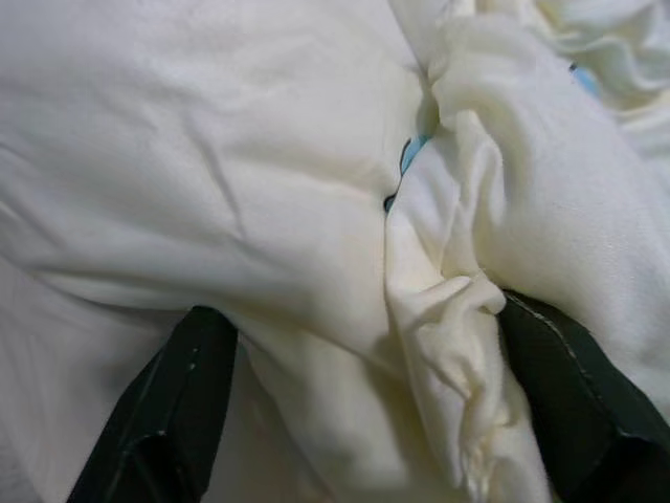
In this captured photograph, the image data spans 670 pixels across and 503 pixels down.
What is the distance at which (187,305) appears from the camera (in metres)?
0.092

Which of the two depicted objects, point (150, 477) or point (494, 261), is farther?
point (494, 261)

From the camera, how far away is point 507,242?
9.3 cm

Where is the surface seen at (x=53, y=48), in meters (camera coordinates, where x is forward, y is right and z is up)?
(0.072, -0.047, 0.034)

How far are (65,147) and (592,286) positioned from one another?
0.344 ft

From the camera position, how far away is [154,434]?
0.213ft

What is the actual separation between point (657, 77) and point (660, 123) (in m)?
0.015

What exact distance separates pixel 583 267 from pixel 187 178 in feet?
0.260

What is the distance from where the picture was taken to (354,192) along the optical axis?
9.8 centimetres

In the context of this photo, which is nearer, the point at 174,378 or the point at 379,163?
the point at 174,378

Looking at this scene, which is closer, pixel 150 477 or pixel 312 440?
pixel 150 477

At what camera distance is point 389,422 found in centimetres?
9.1

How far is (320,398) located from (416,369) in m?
0.022

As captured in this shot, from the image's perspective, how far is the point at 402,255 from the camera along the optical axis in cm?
9.5

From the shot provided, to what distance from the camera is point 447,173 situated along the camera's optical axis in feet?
0.330

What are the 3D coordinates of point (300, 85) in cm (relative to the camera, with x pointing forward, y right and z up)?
(9.2, -0.6, 3.5)

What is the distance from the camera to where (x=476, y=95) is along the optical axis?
10.2cm

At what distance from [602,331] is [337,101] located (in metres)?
0.075

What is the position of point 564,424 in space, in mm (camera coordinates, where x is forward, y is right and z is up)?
(72, 40, -30)

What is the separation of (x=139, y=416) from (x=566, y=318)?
0.079 metres

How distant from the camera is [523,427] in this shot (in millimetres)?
79
